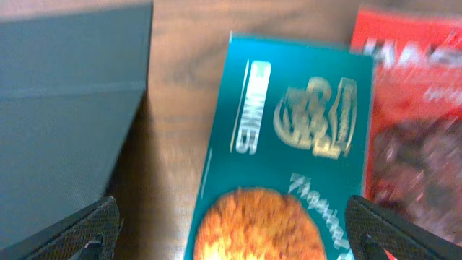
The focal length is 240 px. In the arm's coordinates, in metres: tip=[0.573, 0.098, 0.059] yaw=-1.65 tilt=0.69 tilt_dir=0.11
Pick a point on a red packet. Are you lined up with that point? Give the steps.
Red packet: at (415, 108)
Spot straight below the gripper: (234, 210)
Error right in the picture: about 0.098 m
Error up in the picture: about 0.053 m
Picture right, in the arm's axes = (cos(yaw), sin(yaw)) = (cos(-1.65), sin(-1.65)) = (-0.079, -0.997)
Picture up, in the arm's axes = (-sin(yaw), cos(yaw)) = (0.997, -0.079)
Move = error right * picture right + error up * picture up = 0.098 * (-0.079, -0.997) + 0.053 * (0.997, -0.079) = (0.045, -0.102) m
New position = tip + move = (0.573, 0.098) + (0.045, -0.102) = (0.618, -0.004) m
Distance to move = sqrt(0.045^2 + (-0.102)^2) = 0.111 m
Lined up (within 0.02 m)? 0.111 >= 0.02, so no
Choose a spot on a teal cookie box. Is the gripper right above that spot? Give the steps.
Teal cookie box: at (289, 144)
Spot straight below the gripper: (234, 210)
Error right in the picture: about 0.028 m
Error up in the picture: about 0.032 m
Picture right, in the arm's axes = (cos(yaw), sin(yaw)) = (cos(-1.65), sin(-1.65)) = (-0.079, -0.997)
Picture up, in the arm's axes = (-sin(yaw), cos(yaw)) = (0.997, -0.079)
Move = error right * picture right + error up * picture up = 0.028 * (-0.079, -0.997) + 0.032 * (0.997, -0.079) = (0.030, -0.030) m
New position = tip + move = (0.573, 0.098) + (0.030, -0.030) = (0.603, 0.068) m
Distance to move = sqrt(0.030^2 + (-0.030)^2) = 0.042 m
Lined up (within 0.02 m)? 0.042 >= 0.02, so no
